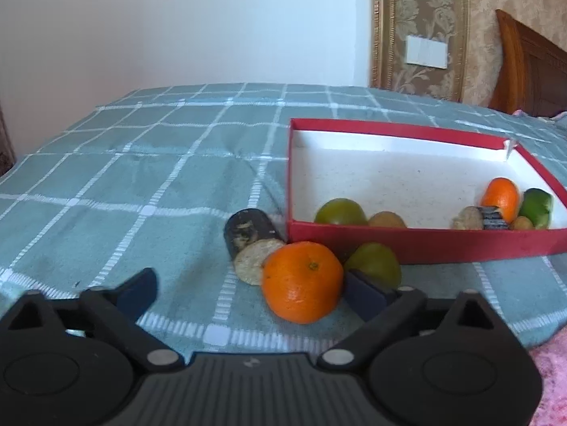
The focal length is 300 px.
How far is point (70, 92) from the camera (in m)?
0.733
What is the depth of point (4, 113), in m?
0.706
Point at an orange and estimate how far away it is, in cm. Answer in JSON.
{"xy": [302, 280], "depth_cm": 13.1}
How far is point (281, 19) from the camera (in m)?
0.718
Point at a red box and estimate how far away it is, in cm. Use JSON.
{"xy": [400, 167], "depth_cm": 27.4}
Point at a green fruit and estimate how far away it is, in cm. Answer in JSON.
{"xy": [376, 260], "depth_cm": 14.3}
